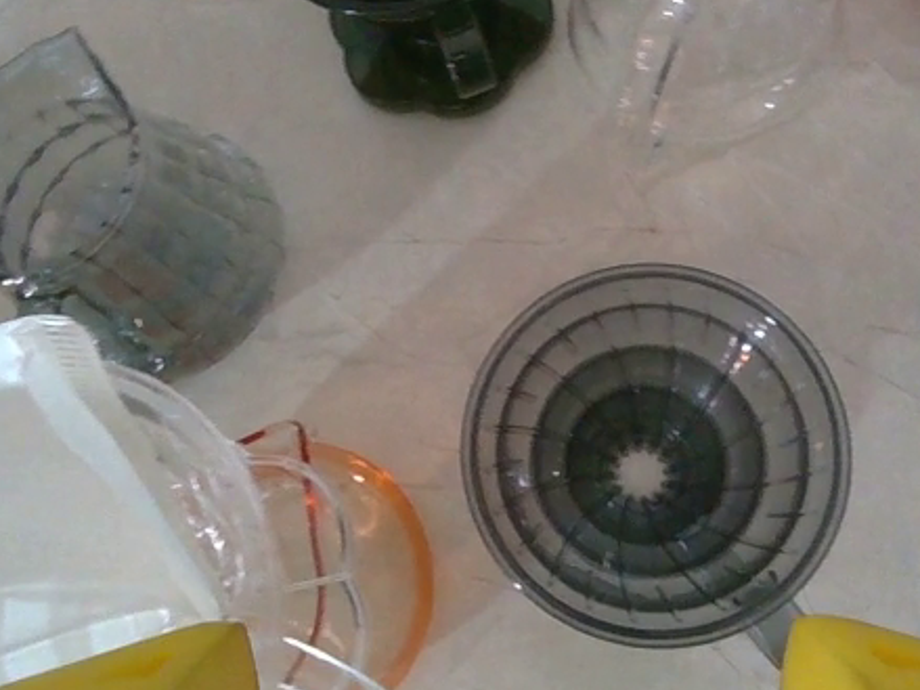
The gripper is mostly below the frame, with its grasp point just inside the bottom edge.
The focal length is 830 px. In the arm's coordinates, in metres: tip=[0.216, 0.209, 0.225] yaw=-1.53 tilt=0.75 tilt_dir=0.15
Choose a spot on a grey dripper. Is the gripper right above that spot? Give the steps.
Grey dripper: at (659, 456)
Going straight down, the gripper lands at: (565, 622)
Offset right in the picture ≈ 0.033 m
Offset up in the picture ≈ 0.056 m
Picture right, in the arm's axes = (cos(yaw), sin(yaw)) = (cos(-1.53), sin(-1.53)) = (0.041, -0.999)
Picture up, in the arm's axes = (-sin(yaw), cos(yaw)) = (0.999, 0.041)
Move = offset right × picture right + offset up × picture up = 0.033 × (0.041, -0.999) + 0.056 × (0.999, 0.041) = (0.057, -0.031) m
Target = tip + move = (0.216, 0.209) + (0.057, -0.031) = (0.273, 0.178) m
Length of the move = √(0.057² + (-0.031)²) = 0.065 m
Lined up (within 0.02 m)? 0.065 ≥ 0.02, so no
